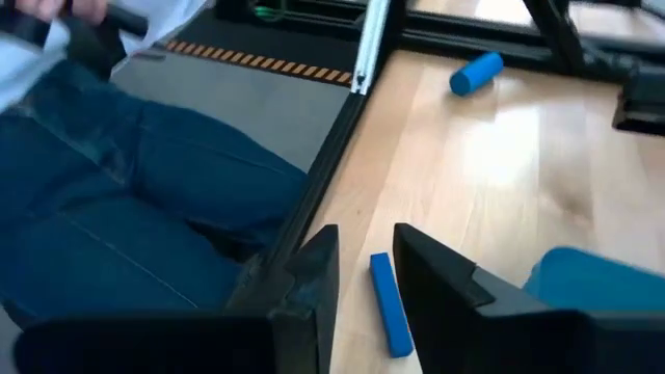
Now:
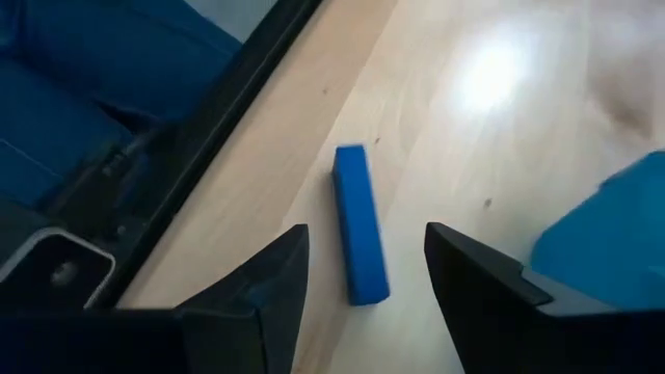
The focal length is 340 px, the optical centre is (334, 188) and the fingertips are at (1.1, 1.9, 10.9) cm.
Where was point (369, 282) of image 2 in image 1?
[399, 340]
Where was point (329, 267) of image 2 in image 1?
[374, 333]
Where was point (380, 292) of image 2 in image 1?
[407, 348]
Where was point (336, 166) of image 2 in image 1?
[371, 265]
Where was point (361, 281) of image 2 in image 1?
[394, 340]
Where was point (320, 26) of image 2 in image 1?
[349, 164]
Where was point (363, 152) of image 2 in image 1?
[387, 257]
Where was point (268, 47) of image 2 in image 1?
[318, 184]
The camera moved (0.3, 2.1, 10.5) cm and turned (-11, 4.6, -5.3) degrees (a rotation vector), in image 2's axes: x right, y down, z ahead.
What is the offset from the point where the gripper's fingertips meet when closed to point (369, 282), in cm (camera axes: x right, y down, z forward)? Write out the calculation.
In image 1: (399, 340)
Lens distortion: small, but there's too little parallax to triangulate reliably
Depth by eye: about 13.7 cm
Right of the camera = (x - centre x) * depth / focal length = (369 - 334) * 13.7 / 340 = 1.4 cm
Down from the camera = (y - centre y) * depth / focal length = (282 - 188) * 13.7 / 340 = 3.8 cm
Offset = (right, down, depth) - fingertips = (1.4, 3.8, 13.7) - (1.1, 1.9, 10.9) = (0.3, 1.9, 2.8) cm
Between the fingers? no
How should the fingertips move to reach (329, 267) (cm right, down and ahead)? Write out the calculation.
In image 1: (374, 333)
Lens distortion: small
Corrected for the turn = (374, 333) rotated by (11, -4.6, 5.3) degrees = (335, 262)
Shift in x = 335 - 329 = 6 px, too small to triangulate
Depth by eye: about 16.0 cm
Right of the camera = (x - centre x) * depth / focal length = (329 - 334) * 16.0 / 340 = -0.2 cm
Down from the camera = (y - centre y) * depth / focal length = (267 - 188) * 16.0 / 340 = 3.7 cm
Offset = (right, down, depth) - fingertips = (-0.2, 3.7, 16.0) - (1.1, 1.9, 10.9) = (-1.3, 1.8, 5.1) cm
Between the fingers? no
